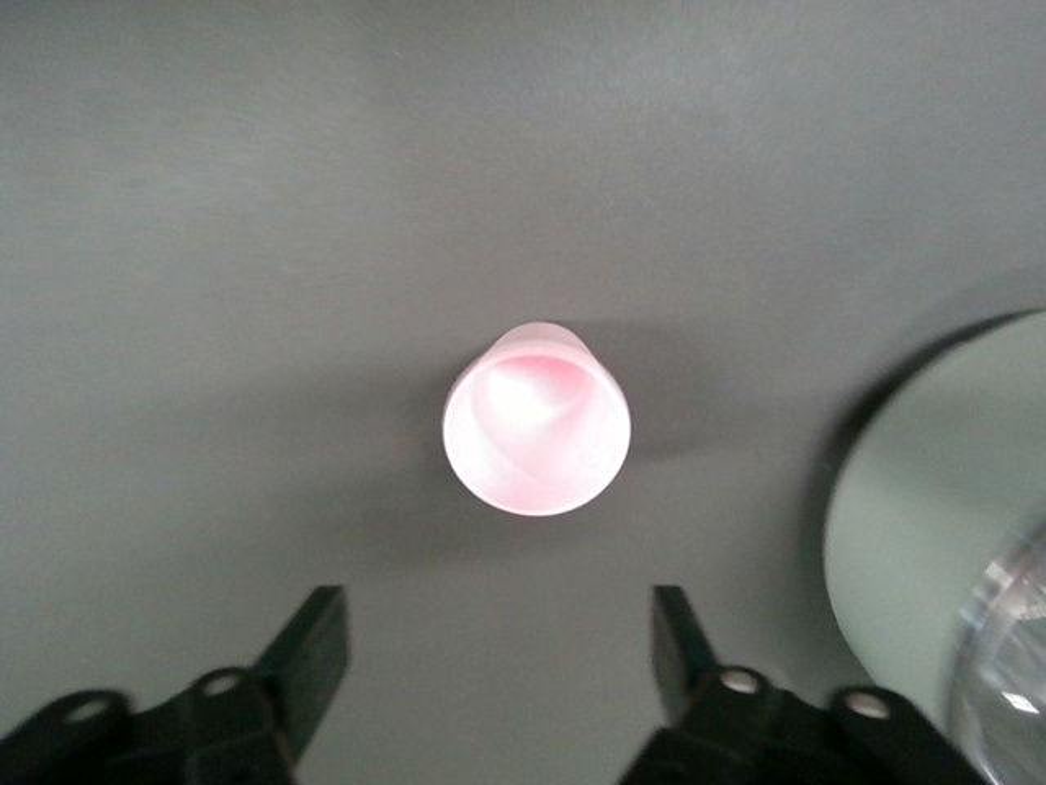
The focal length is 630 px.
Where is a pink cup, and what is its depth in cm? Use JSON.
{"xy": [535, 419], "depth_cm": 32.0}
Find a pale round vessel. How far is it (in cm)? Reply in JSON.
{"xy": [934, 493], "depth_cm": 26.8}
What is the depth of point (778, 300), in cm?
32.5
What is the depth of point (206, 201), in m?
0.32
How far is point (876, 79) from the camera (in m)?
0.29
